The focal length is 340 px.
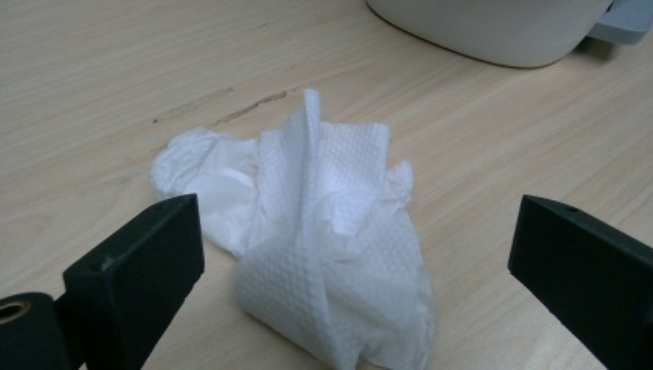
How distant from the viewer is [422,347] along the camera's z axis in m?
0.142

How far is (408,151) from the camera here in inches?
8.00

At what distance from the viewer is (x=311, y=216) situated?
0.135 meters

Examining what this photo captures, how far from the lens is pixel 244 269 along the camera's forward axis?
143 millimetres

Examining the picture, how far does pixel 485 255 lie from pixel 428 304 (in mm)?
42

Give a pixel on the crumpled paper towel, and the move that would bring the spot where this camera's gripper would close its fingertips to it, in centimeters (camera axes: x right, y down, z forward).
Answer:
(331,247), offset (-0.7, 1.9, 2.7)

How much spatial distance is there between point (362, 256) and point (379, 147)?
2.30 inches

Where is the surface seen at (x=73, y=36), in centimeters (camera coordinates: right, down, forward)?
(-20.4, -12.0, 26.7)

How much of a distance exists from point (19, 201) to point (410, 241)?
212 mm

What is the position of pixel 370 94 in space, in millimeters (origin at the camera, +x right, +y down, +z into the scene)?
(30, -62, 230)

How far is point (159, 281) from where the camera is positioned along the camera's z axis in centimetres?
7.2

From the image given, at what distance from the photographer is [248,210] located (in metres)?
0.172

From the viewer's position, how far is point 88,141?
208 millimetres

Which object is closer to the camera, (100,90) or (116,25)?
(100,90)

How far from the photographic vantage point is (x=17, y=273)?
16.3cm

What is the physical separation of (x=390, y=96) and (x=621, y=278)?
182 mm

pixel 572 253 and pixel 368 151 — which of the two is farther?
pixel 368 151

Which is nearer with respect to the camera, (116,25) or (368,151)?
(368,151)
